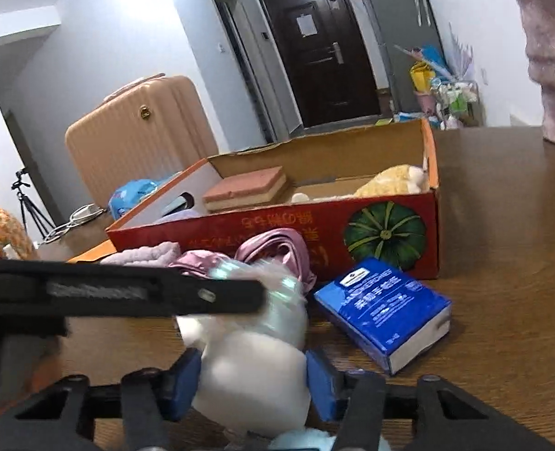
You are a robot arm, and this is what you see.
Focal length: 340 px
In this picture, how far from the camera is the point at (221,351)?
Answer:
approximately 12.9 cm
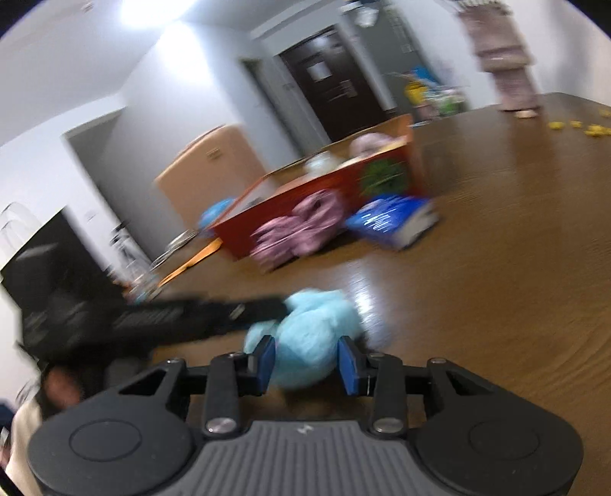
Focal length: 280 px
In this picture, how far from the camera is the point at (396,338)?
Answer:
approximately 17.5 cm
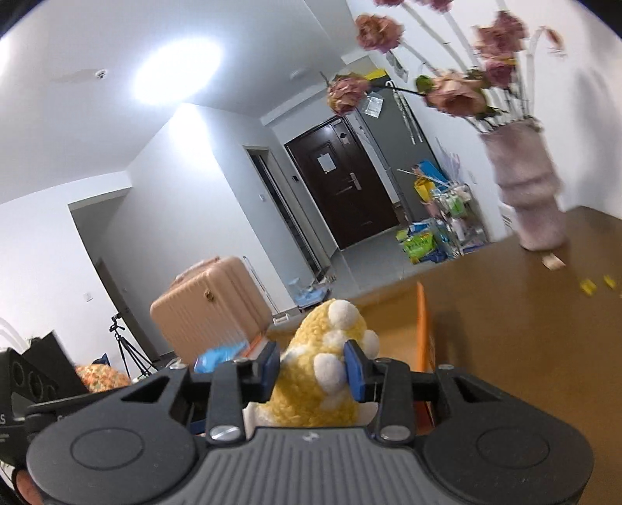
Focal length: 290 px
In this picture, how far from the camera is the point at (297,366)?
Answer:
approximately 14.0 cm
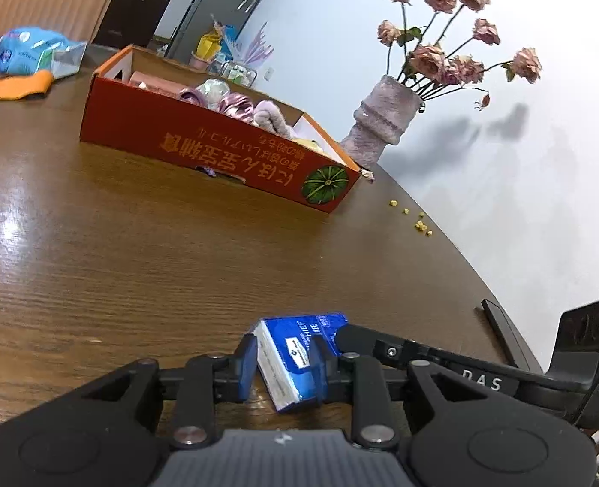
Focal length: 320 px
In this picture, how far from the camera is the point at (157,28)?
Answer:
approximately 340.3 cm
